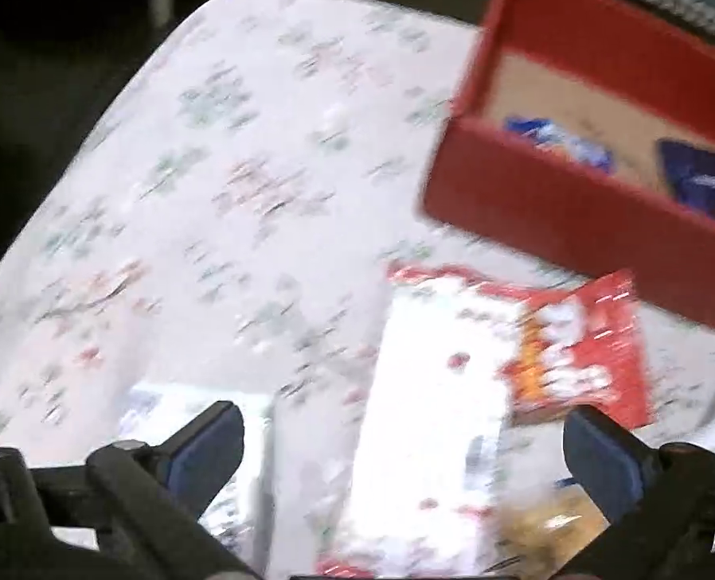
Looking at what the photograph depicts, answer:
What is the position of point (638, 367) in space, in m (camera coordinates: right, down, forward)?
(0.127, 0.036, 0.248)

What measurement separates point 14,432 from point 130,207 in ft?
0.403

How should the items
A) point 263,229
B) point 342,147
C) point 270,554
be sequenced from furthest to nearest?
1. point 342,147
2. point 263,229
3. point 270,554

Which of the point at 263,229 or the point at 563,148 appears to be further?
the point at 563,148

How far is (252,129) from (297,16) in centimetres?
11.5

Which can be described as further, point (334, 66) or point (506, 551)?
point (334, 66)

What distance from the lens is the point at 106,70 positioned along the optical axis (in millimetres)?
556

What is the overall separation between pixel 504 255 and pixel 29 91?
44.2 cm

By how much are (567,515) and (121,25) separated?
23.41 inches

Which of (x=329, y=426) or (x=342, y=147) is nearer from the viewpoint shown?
(x=329, y=426)

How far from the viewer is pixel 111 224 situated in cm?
27.1

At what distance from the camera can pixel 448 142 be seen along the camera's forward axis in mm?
253

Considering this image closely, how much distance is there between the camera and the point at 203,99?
320 mm

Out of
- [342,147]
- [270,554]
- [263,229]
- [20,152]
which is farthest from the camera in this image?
[20,152]

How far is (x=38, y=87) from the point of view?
18.62 inches

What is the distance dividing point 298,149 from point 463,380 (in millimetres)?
155

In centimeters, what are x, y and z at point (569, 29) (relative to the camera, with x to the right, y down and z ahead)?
(14.3, -17.9, 36.0)

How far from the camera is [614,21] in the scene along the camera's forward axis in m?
0.343

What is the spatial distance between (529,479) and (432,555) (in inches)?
2.39

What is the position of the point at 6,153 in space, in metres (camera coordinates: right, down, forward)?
(-0.305, -0.115, 0.439)

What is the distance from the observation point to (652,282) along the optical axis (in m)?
0.280

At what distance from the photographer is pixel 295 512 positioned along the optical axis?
220 millimetres

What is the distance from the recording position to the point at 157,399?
233 millimetres
